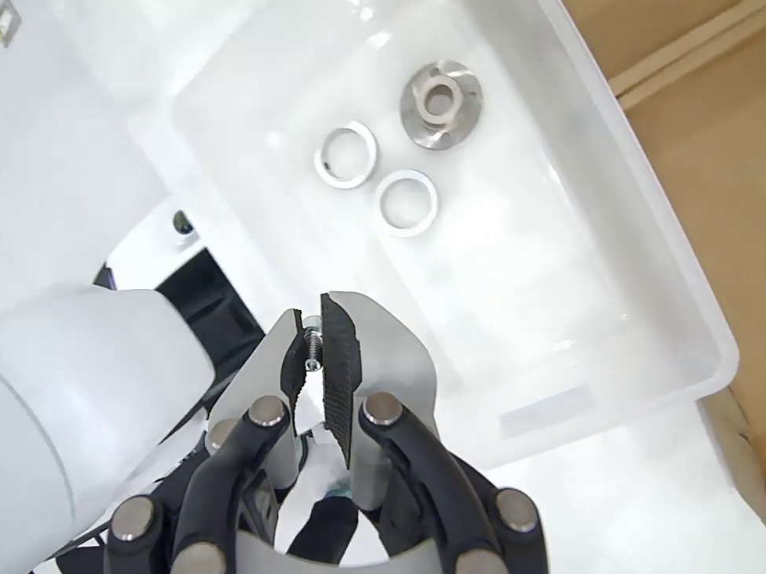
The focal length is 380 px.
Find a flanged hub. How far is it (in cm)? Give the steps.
Pixel: (440, 104)
Endpoints: (406, 83), (474, 126)
Apparent size = √((474 − 406)² + (126 − 83)²) = 80 px
Real size ≈ 5.6 cm
Distance from the camera = focal length × real size ÷ apparent size = 380 × 5.6 ÷ 80 = 26.6 cm
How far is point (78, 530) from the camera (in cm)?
32.8
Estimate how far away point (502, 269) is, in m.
0.283
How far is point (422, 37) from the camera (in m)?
0.252
